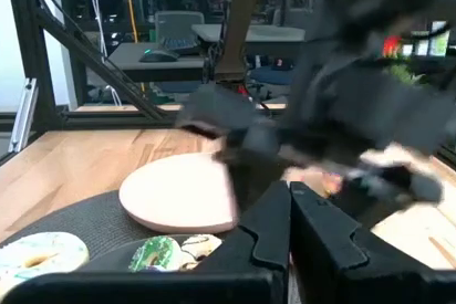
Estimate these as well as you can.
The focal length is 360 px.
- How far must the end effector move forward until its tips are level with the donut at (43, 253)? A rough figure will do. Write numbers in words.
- seventeen centimetres
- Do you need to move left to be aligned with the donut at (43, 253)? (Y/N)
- Y
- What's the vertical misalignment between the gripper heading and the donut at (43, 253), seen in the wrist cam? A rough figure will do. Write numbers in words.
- down sixteen centimetres
